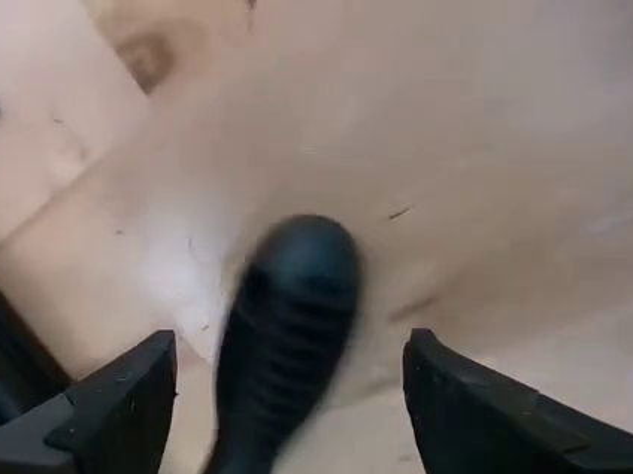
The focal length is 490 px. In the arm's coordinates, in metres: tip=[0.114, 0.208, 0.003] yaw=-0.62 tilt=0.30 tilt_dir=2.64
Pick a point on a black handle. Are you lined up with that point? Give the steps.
Black handle: pixel (281, 351)
Going straight down, the gripper lands at: (294, 352)
Gap right in the picture: about -0.003 m
Gap up in the picture: about 0.000 m
Picture right, in the arm's axes = (cos(yaw), sin(yaw)) = (cos(-0.62), sin(-0.62)) = (0.814, -0.581)
Picture up, in the arm's axes = (-sin(yaw), cos(yaw)) = (0.581, 0.814)
Move = gap right * picture right + gap up * picture up = -0.003 * (0.814, -0.581) + 0.000 * (0.581, 0.814) = (-0.002, 0.002) m
Goal = tip + move = (0.114, 0.208) + (-0.002, 0.002) = (0.112, 0.210) m
Length of the move = sqrt((-0.002)^2 + 0.002^2) = 0.003 m
Lined up (within 0.02 m)? 0.003 < 0.02, so yes
